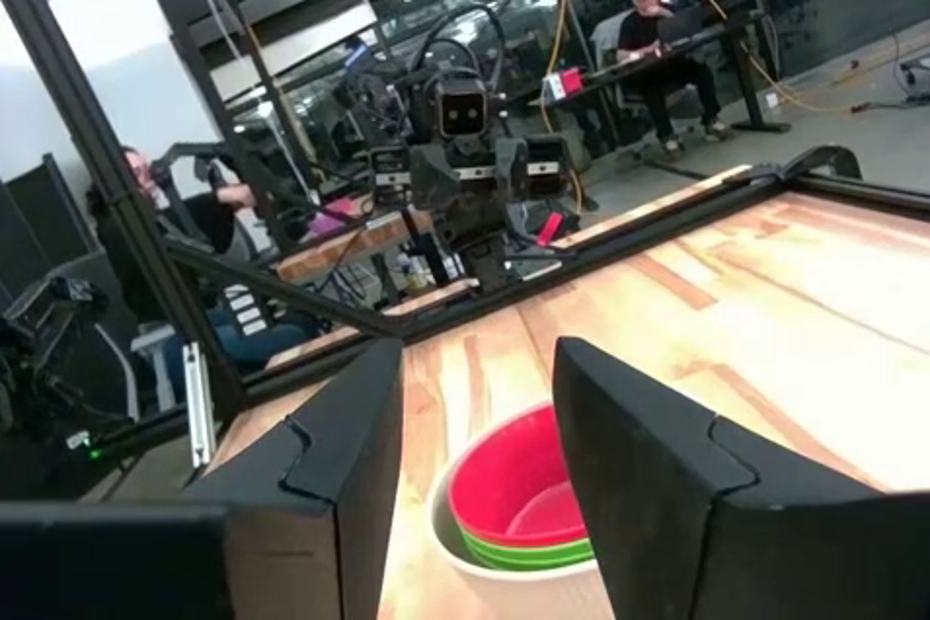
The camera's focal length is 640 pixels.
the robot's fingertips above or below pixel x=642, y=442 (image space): above
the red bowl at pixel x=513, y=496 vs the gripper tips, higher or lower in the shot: lower
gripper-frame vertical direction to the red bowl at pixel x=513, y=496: down
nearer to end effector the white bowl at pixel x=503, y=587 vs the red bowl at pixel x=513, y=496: the white bowl
